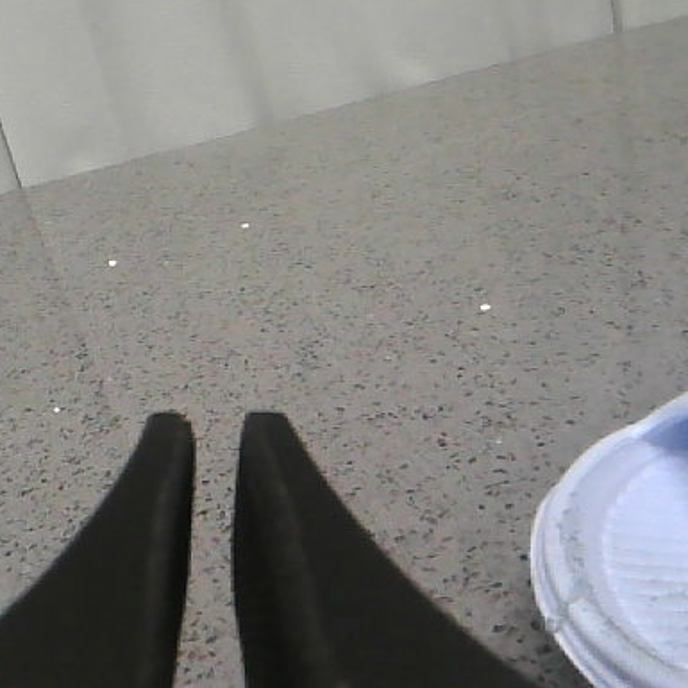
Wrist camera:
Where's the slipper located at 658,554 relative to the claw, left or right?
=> Right
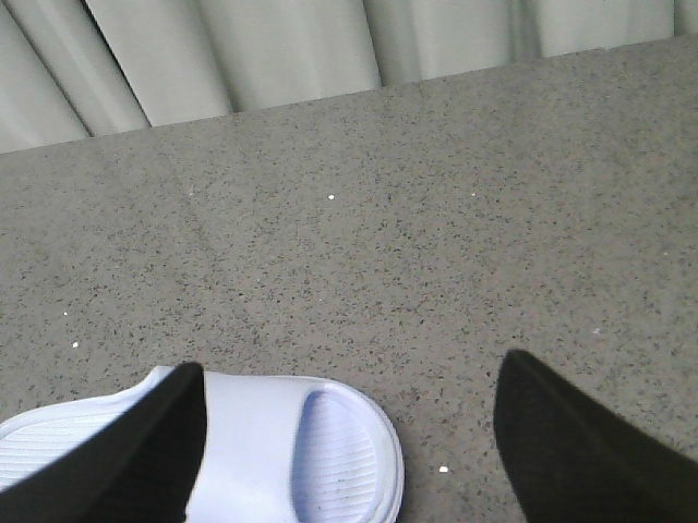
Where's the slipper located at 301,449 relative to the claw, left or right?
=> Left
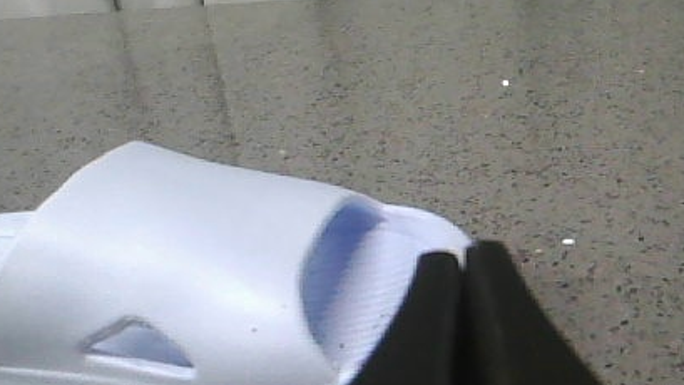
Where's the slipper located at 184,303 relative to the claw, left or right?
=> Left
